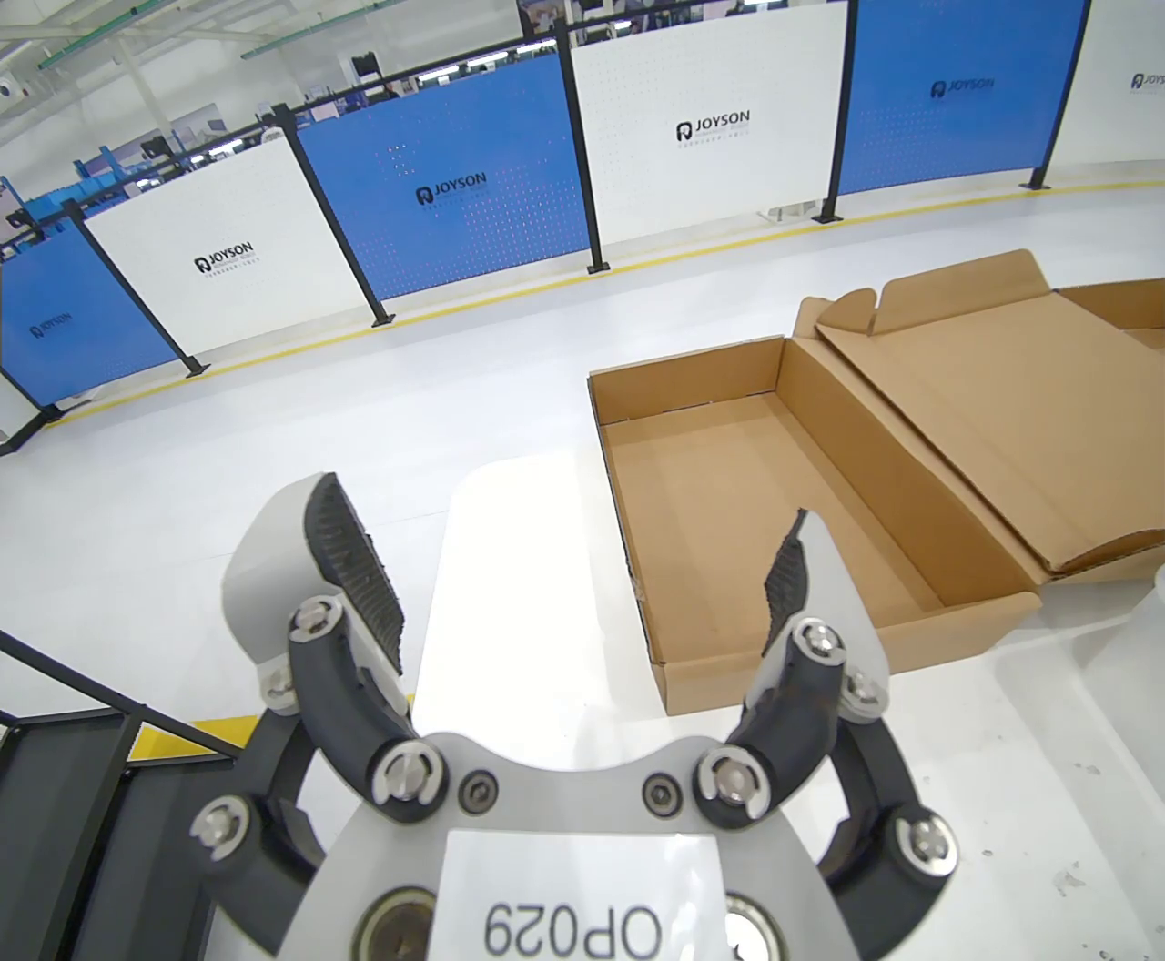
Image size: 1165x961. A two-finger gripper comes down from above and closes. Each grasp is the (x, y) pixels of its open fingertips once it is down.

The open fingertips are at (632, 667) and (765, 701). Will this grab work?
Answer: Yes

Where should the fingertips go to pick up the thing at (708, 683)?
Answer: [[624, 686], [779, 683]]

